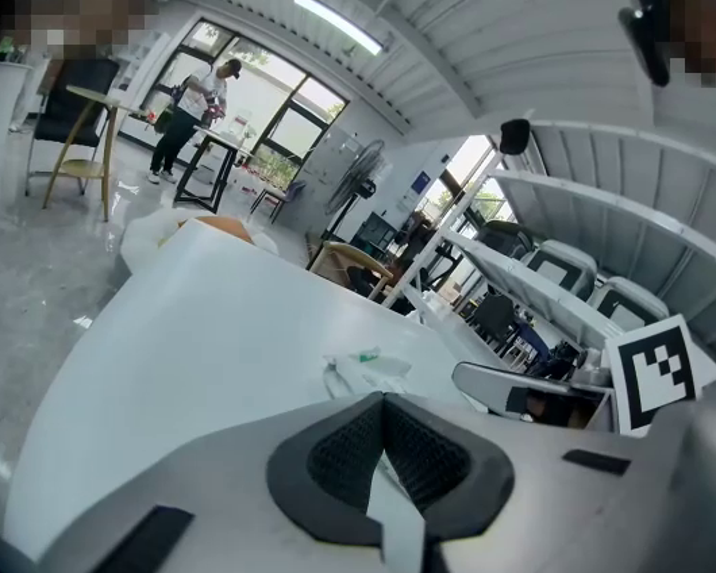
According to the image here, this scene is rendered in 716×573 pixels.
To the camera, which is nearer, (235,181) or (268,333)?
(268,333)

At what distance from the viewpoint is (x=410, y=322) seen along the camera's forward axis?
576 mm

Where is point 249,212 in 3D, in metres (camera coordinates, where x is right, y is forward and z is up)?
(-1.592, 2.756, 1.076)

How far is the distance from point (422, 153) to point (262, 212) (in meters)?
3.273

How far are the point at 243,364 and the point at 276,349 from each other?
4.4cm

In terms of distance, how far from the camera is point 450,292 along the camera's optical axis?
5419mm

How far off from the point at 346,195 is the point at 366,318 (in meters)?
1.420

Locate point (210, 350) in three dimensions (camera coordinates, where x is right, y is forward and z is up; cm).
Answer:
(-13.5, 16.0, -5.6)

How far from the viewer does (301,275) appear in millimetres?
399

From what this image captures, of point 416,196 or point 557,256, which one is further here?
point 416,196

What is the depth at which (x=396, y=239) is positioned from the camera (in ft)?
14.480

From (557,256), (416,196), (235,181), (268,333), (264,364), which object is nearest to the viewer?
(264,364)

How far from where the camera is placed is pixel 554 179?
0.563m

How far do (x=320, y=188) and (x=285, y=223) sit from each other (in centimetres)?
80.8

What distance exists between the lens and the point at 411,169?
377.9cm

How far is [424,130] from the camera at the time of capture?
2.893 m

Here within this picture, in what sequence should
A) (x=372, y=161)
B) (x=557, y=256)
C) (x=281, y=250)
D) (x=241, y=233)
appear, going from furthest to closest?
(x=281, y=250) > (x=372, y=161) > (x=241, y=233) > (x=557, y=256)

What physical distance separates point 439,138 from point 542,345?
3287mm

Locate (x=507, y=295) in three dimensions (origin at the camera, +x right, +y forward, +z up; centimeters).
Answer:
(95.3, 111.0, -4.9)

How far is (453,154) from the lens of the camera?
3.821 meters

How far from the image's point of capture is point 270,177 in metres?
3.472

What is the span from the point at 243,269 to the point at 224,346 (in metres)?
0.152

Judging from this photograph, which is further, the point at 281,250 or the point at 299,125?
the point at 299,125
